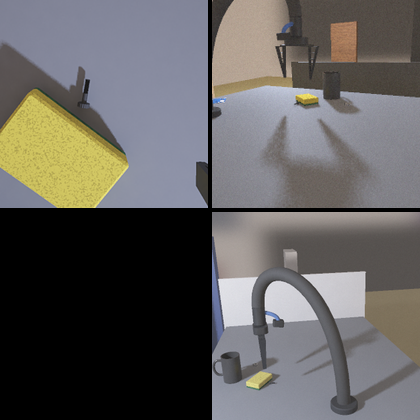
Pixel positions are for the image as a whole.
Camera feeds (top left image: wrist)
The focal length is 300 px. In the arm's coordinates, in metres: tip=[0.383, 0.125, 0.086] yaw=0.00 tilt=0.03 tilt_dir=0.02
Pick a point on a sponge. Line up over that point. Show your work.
Sponge: at (57, 155)
Spot straight below the gripper: (90, 123)
Gap right in the picture ≈ -0.024 m
Gap up in the picture ≈ -0.016 m
Picture right, in the arm's axes = (cos(yaw), sin(yaw)) = (cos(0.00), sin(0.00)) = (1.000, 0.000)
Picture up, in the arm's axes = (-sin(yaw), cos(yaw)) = (0.000, 1.000)
Move = gap right × picture right + gap up × picture up = -0.024 × (1.000, 0.000) + (-0.016) × (0.000, 1.000) = (-0.024, -0.016) m
New position = tip + move = (0.383, 0.125) + (-0.024, -0.016) = (0.359, 0.109) m
Length of the move = √((-0.024)² + (-0.016)²) = 0.029 m
Already lined up (within 0.02 m)? 0.029 ≥ 0.02, so no
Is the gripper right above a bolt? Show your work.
Bolt: at (85, 95)
Spot straight below the gripper: (90, 123)
Gap right in the picture ≈ -0.003 m
Gap up in the picture ≈ 0.023 m
Picture right, in the arm's axes = (cos(yaw), sin(yaw)) = (cos(0.00), sin(0.00)) = (1.000, 0.000)
Picture up, in the arm's axes = (-sin(yaw), cos(yaw)) = (0.000, 1.000)
Move = gap right × picture right + gap up × picture up = -0.003 × (1.000, 0.000) + 0.023 × (0.000, 1.000) = (-0.003, 0.023) m
New position = tip + move = (0.383, 0.125) + (-0.003, 0.023) = (0.380, 0.148) m
Length of the move = √((-0.003)² + 0.023²) = 0.023 m
Lined up (within 0.02 m)? 0.023 ≥ 0.02, so no
